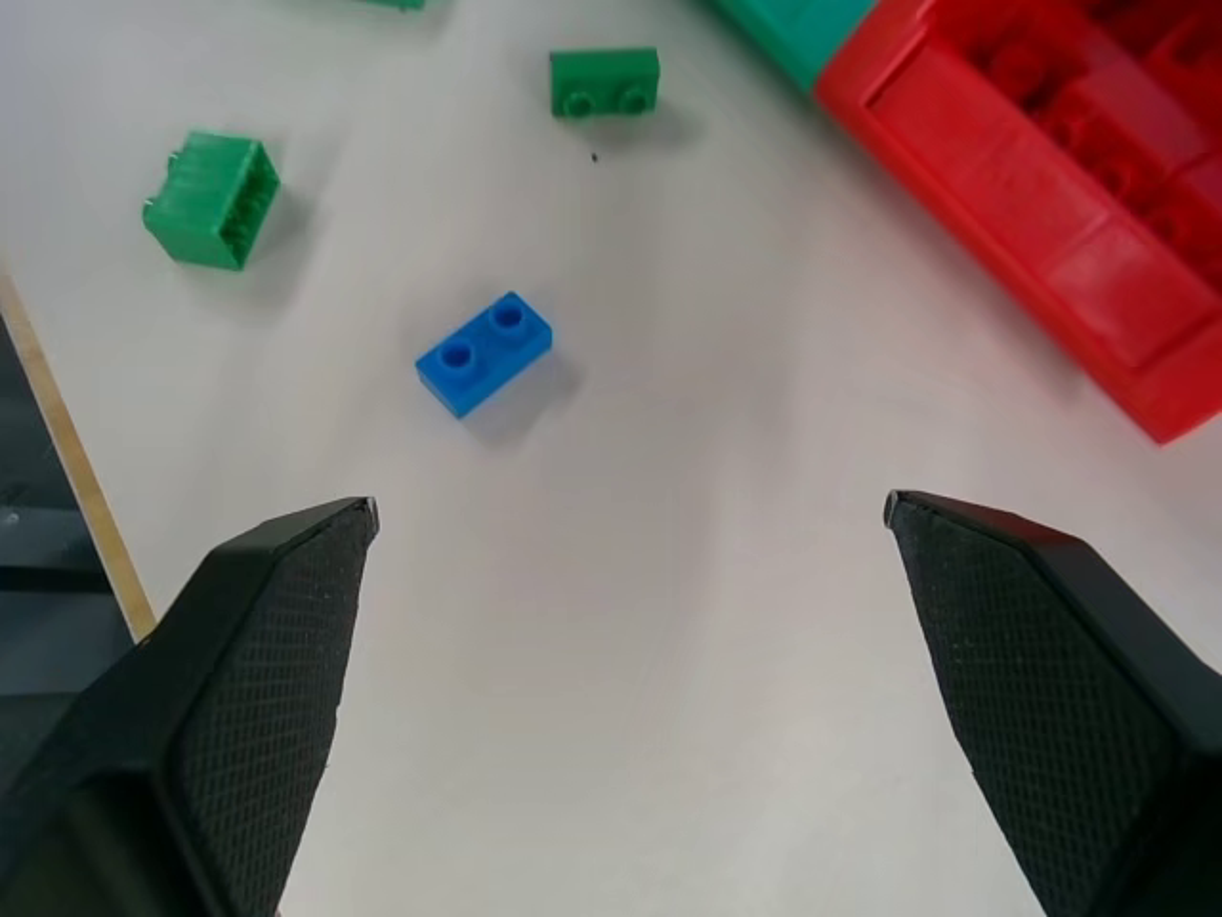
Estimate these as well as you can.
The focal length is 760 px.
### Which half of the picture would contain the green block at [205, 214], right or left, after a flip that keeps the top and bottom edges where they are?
Right.

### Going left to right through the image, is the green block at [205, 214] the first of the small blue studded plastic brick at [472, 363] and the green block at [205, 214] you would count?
Yes.

